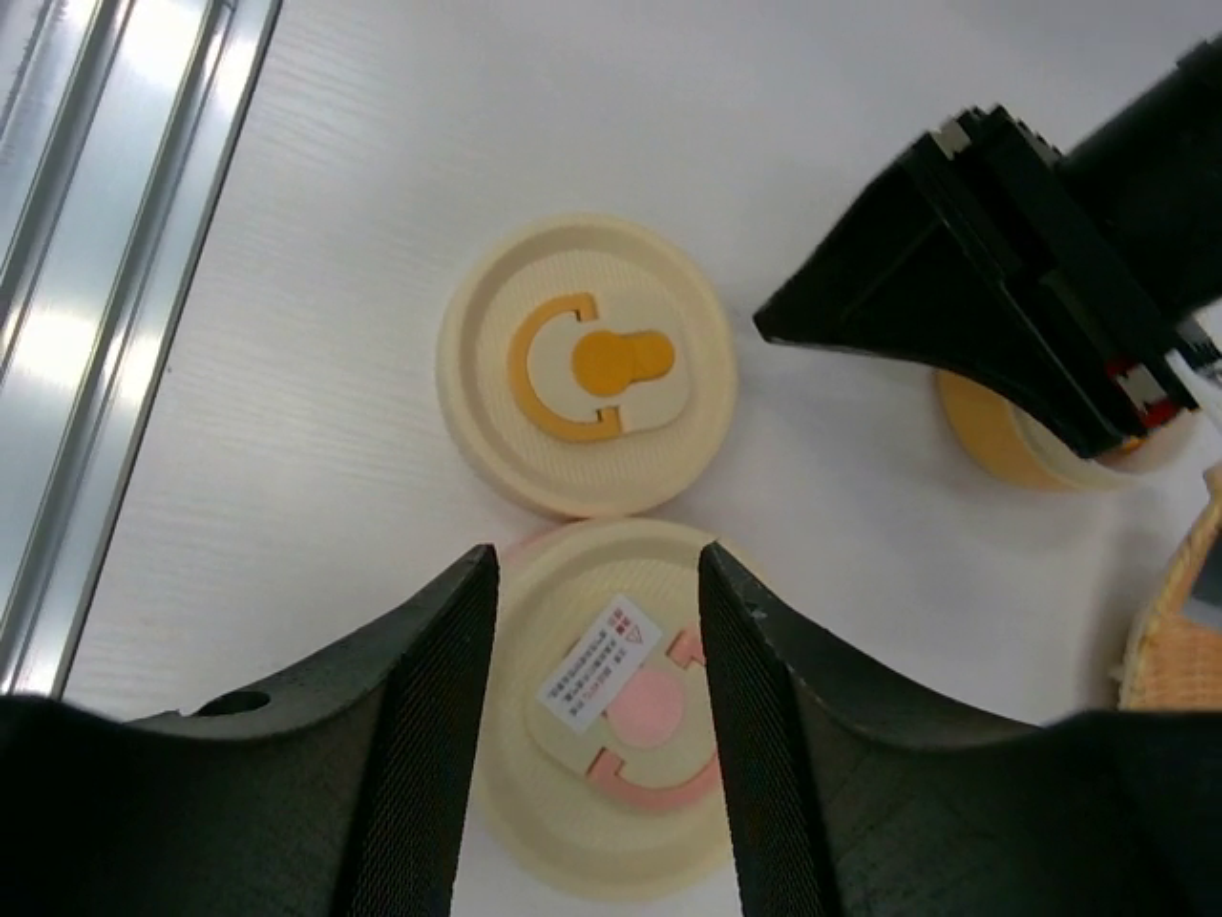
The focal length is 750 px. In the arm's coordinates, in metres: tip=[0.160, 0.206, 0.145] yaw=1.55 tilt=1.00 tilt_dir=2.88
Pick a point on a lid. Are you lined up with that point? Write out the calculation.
Lid: pixel (587, 377)
Where the gripper would land if lowered vertically: (466, 548)
Offset right in the image ≈ 0.040 m
Offset up in the image ≈ 0.063 m
Image right, in the arm's axes = (cos(yaw), sin(yaw)) = (cos(1.55), sin(1.55)) = (0.021, 1.000)
Image up, in the arm's axes = (-sin(yaw), cos(yaw)) = (-1.000, 0.021)
Move = offset right * image right + offset up * image up = 0.040 * (0.021, 1.000) + 0.063 * (-1.000, 0.021) = (-0.062, 0.041) m
Goal = tip + move = (0.160, 0.206) + (-0.062, 0.041) = (0.098, 0.247) m
Length of the move = sqrt((-0.062)^2 + 0.041^2) = 0.074 m
Lined up (within 0.02 m)? 0.074 >= 0.02, so no
